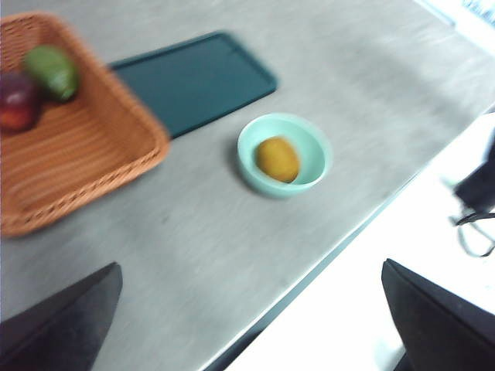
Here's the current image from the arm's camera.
Do you know how far the fingertips are from the yellow-brown fruit (millimetres)? Leave out the unit.

338

Relative to my gripper, is the bowl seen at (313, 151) on the left or the right?

right

What is the forward (approach-axis) distance from the jaw tips to the bowl (millimetres)? Leave out the unit.

370

Which way is the basket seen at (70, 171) from the fingertips, left or right, and how far (millimetres)? Leave out the unit. Use signs: + is right.

-214

gripper pushed 500 millimeters where it points... still short of the basket? Yes or no?

No

